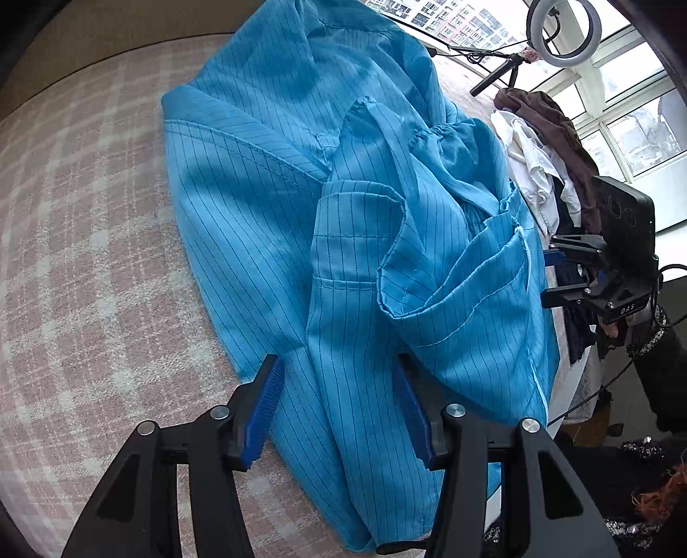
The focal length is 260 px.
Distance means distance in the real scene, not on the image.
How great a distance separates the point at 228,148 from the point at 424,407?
0.440ft

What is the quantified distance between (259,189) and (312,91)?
0.315 feet

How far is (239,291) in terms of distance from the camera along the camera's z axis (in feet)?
0.33

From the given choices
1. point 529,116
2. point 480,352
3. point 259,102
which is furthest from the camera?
point 529,116

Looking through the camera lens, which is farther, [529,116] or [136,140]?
[529,116]

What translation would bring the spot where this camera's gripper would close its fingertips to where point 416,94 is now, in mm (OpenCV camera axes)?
(72, -221, 64)

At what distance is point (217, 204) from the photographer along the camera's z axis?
0.346ft

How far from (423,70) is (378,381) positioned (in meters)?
0.29

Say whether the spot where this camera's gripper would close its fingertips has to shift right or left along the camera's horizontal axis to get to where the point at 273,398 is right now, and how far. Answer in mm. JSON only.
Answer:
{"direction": "left", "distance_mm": 23}

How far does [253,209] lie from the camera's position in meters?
0.11

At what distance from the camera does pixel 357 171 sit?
0.338 ft

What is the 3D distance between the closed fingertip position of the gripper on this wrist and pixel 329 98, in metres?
0.17

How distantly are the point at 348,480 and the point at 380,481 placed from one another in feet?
0.05

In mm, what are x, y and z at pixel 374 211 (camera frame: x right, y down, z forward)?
(13, -30, 98)

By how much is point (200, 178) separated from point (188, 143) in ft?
0.08

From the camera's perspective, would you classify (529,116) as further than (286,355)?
Yes

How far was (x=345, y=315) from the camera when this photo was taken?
0.319 ft

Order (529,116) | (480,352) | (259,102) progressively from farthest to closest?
(529,116)
(259,102)
(480,352)

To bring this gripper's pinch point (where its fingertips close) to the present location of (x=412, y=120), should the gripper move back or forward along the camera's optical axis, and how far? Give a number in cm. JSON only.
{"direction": "forward", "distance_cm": 3.7}

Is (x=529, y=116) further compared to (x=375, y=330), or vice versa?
(x=529, y=116)

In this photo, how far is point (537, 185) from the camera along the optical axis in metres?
0.27

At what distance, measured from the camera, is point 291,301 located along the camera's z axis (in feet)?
0.35

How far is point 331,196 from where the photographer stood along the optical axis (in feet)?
0.34

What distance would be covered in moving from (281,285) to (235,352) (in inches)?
1.33

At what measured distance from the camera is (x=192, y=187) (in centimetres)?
10.3

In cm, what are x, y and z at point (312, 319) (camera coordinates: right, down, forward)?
(-1.1, 1.2, 10.1)

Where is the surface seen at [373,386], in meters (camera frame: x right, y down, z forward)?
(0.013, 0.038, 0.098)
